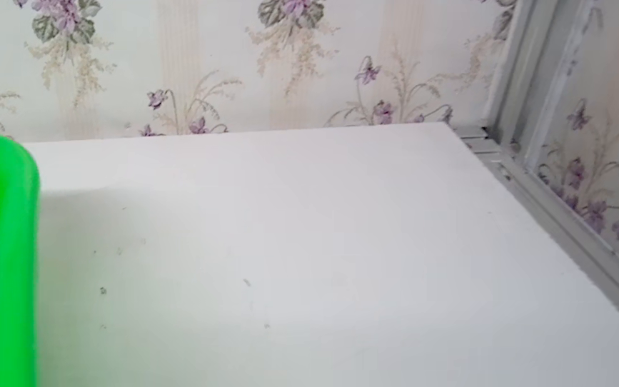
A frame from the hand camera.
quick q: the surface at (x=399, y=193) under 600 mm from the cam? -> Yes
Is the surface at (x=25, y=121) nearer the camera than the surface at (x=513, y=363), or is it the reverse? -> The surface at (x=513, y=363) sits closer.
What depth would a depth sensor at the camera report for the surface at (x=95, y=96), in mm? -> Looks like 465 mm.
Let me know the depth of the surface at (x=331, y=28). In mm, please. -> 490 mm or so.
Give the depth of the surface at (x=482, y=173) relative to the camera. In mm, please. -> That's 439 mm.
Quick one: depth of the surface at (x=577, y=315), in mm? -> The camera is 313 mm from the surface at (x=577, y=315).
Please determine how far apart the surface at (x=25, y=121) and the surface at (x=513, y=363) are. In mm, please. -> They're about 464 mm apart.
